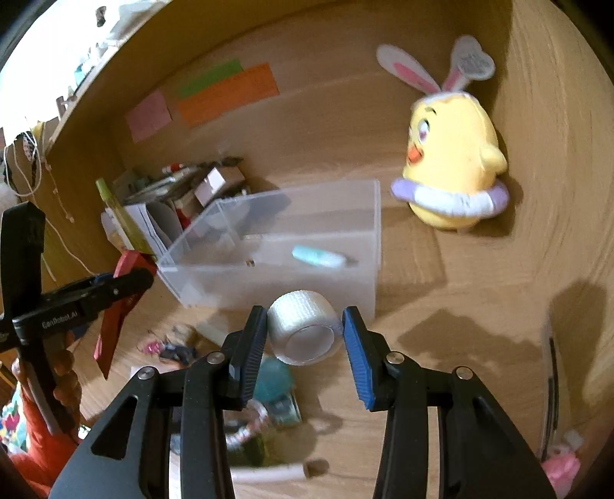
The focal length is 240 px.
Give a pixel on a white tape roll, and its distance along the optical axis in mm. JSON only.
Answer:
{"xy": [302, 330], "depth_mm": 109}

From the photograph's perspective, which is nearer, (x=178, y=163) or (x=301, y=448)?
(x=301, y=448)

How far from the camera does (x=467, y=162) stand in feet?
0.623

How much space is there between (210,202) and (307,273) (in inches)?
12.21

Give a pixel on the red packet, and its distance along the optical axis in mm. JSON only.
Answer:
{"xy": [115, 318], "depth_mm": 152}

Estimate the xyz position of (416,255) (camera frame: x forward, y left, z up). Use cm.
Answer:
(26.3, -13.7, 0.0)

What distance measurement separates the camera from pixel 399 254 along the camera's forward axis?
273 mm

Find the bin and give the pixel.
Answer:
(368, 245)

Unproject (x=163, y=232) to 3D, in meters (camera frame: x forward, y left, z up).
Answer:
(0.378, 0.255, 0.041)

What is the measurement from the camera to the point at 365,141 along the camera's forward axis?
353 mm

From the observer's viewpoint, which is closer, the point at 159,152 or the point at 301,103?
the point at 301,103

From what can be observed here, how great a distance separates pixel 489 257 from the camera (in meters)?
0.221

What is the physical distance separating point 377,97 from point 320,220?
22.1 cm

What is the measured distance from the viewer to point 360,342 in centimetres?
8.4

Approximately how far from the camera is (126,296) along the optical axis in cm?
15.4

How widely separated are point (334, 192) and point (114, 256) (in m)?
0.548

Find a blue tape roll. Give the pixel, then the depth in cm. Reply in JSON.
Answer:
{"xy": [274, 379], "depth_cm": 16.0}

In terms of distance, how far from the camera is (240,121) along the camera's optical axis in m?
0.374

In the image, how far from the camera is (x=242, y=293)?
0.786 feet

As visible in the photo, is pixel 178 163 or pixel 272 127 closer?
pixel 272 127

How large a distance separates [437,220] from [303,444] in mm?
270
